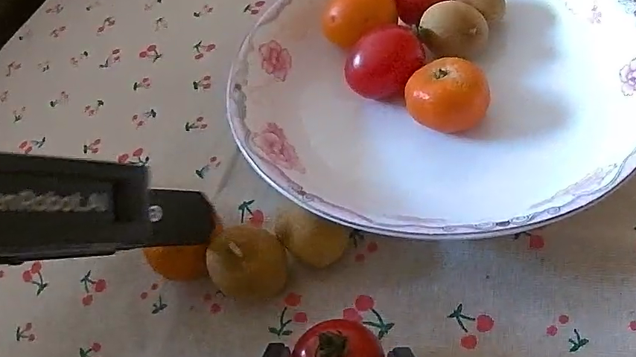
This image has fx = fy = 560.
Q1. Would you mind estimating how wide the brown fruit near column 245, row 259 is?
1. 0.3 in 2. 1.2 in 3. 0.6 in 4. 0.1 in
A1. 2. 1.2 in

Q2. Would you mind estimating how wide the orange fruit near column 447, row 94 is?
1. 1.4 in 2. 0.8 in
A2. 1. 1.4 in

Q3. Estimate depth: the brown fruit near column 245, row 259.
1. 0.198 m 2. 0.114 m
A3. 1. 0.198 m

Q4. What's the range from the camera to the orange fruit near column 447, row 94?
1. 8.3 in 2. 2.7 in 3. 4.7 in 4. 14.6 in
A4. 1. 8.3 in

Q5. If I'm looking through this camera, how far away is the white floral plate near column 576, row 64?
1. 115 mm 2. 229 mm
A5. 2. 229 mm

